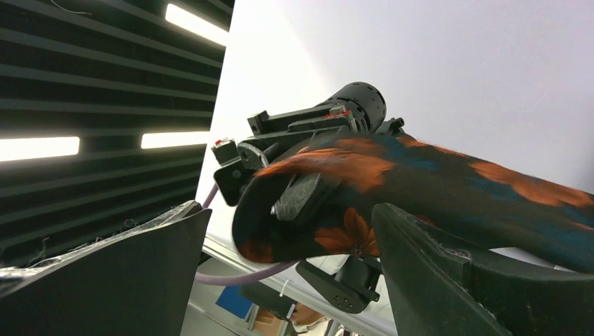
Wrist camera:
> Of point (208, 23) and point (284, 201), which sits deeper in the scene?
point (208, 23)
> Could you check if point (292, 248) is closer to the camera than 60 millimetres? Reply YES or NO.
NO
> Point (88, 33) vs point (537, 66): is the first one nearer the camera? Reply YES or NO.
NO
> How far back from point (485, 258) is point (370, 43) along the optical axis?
647 millimetres
